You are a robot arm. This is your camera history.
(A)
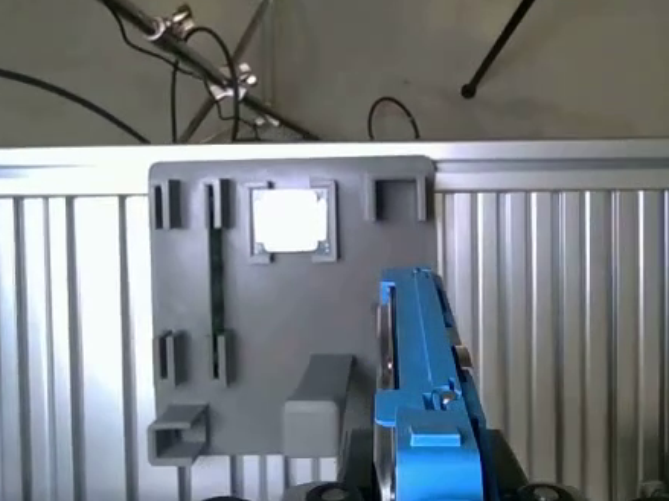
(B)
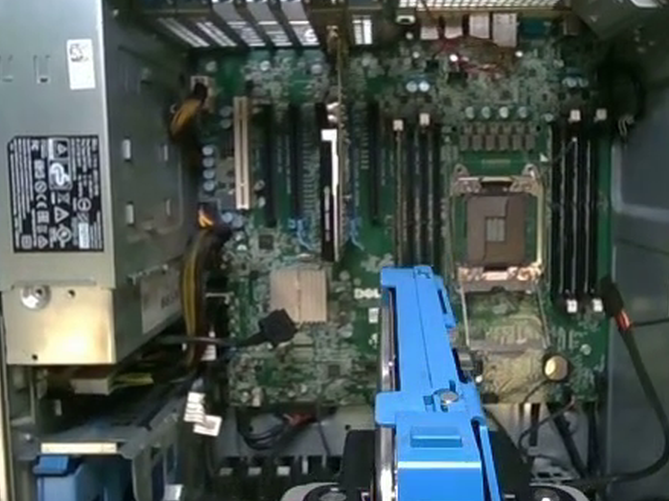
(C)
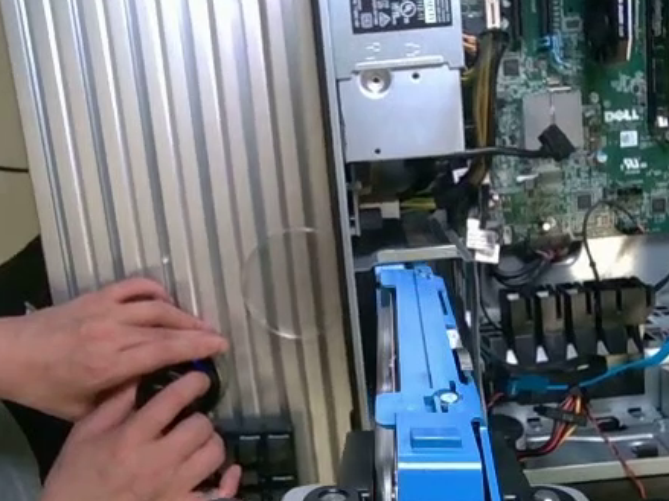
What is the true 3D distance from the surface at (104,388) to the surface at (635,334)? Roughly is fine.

Straight line: 38 cm.

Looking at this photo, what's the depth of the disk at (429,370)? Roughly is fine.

14 cm from the camera.

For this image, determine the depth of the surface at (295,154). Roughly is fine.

About 49 cm.

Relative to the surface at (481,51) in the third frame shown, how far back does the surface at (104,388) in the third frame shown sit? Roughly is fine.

About 11 cm further away.

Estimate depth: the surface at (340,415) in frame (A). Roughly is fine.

Its depth is about 31 cm.

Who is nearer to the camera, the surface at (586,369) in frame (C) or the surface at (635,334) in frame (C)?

The surface at (586,369) in frame (C) is closer.

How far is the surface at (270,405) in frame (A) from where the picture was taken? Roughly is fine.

45 cm or so.

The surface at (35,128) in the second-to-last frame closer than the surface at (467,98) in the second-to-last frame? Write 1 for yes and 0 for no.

1

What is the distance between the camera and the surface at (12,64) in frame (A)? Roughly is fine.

132 cm, roughly.

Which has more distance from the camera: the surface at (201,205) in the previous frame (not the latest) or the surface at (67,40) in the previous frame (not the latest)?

It would be the surface at (201,205) in the previous frame (not the latest).

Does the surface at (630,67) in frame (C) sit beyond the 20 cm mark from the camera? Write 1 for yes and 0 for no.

1

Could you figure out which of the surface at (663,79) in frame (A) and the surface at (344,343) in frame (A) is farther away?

The farther one is the surface at (663,79) in frame (A).

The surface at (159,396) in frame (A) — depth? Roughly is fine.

Approximately 45 cm.

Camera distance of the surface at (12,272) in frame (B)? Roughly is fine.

Approximately 35 cm.

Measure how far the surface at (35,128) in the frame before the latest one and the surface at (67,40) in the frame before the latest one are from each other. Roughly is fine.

Around 5 cm.

